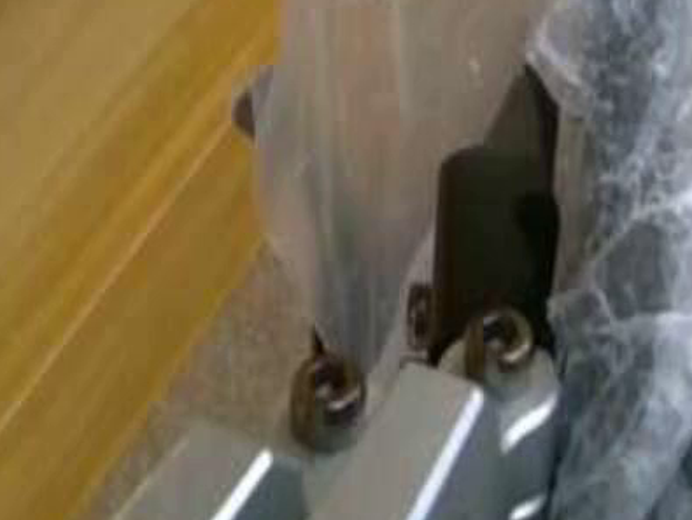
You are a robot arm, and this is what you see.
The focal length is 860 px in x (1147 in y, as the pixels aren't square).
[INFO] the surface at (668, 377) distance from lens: 9.1 cm
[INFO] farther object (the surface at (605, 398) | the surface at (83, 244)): The surface at (83, 244)
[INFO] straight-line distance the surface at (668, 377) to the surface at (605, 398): 0.7 cm
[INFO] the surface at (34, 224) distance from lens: 44.0 cm
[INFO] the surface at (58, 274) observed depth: 42.8 cm
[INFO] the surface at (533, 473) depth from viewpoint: 9.5 cm
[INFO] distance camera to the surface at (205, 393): 48.2 cm
